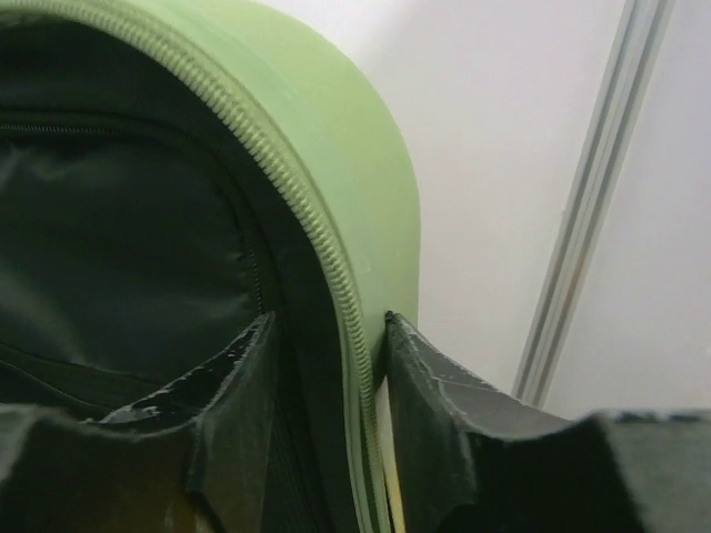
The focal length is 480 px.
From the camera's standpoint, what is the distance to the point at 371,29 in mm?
417

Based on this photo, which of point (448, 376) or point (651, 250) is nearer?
point (448, 376)

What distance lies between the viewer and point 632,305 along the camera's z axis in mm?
488

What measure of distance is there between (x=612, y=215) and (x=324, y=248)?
1.563 feet

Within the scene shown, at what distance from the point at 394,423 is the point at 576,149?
486 mm

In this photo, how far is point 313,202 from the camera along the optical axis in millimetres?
120

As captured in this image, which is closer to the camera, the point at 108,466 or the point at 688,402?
the point at 108,466

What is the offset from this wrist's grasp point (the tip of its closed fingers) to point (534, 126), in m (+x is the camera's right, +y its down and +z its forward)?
(0.188, -0.159, 0.342)

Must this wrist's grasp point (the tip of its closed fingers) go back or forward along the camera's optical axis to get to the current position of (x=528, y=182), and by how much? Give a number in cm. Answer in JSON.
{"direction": "forward", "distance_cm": 36.4}

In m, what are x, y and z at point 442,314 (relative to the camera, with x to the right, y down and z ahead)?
(0.098, 0.055, 0.550)

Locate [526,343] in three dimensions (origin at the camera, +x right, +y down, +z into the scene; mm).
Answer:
(208, 95, 597)

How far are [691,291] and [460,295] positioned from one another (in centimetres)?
21.2

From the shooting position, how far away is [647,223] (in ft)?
1.554

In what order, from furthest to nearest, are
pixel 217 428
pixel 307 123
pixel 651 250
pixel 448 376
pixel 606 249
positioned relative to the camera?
pixel 606 249
pixel 651 250
pixel 307 123
pixel 448 376
pixel 217 428

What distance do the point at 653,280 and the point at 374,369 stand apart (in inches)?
17.15

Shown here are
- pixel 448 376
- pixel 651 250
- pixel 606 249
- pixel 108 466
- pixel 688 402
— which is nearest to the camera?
pixel 108 466

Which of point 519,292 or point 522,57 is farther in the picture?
point 519,292

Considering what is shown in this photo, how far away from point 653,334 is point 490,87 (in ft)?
0.929

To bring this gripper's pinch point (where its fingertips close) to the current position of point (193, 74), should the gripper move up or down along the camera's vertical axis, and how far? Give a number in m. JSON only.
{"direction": "up", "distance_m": 0.062}

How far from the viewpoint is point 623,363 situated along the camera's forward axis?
0.499 meters

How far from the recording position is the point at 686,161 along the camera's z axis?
17.17 inches

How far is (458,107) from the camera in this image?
463mm

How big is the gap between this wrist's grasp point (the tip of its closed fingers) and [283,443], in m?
0.046

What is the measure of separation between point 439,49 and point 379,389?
1.276 feet

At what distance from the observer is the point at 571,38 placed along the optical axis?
46.8cm

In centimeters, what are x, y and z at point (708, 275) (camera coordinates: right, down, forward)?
(29.9, 0.8, 41.8)

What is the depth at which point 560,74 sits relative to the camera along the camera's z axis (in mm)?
479
